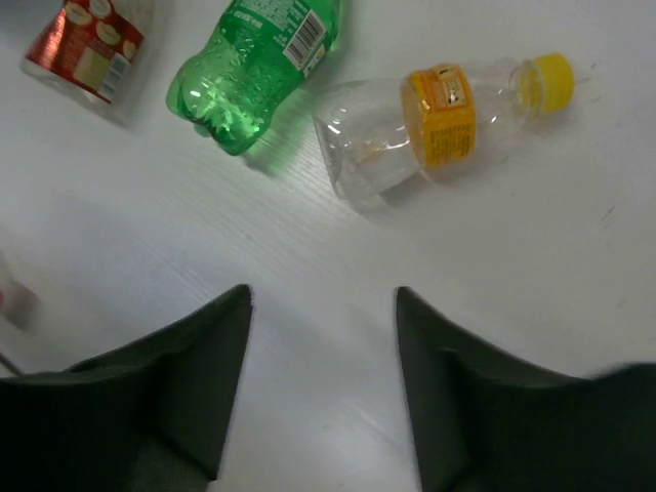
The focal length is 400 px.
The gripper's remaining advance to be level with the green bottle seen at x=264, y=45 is 152 mm.
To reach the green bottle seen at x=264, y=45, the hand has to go left.
